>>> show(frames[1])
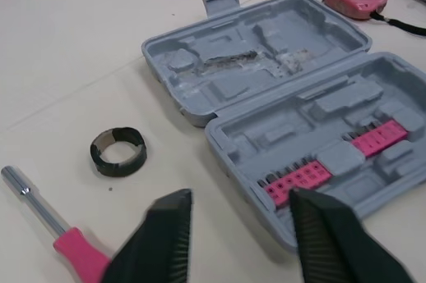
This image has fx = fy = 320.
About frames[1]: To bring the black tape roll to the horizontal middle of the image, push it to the right.
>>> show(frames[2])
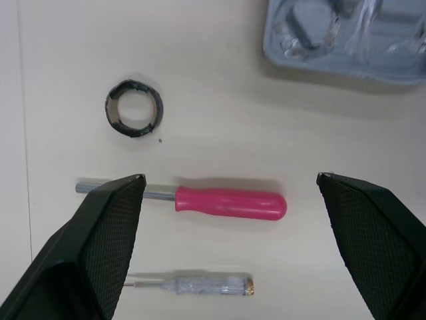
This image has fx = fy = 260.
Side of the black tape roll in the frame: left.
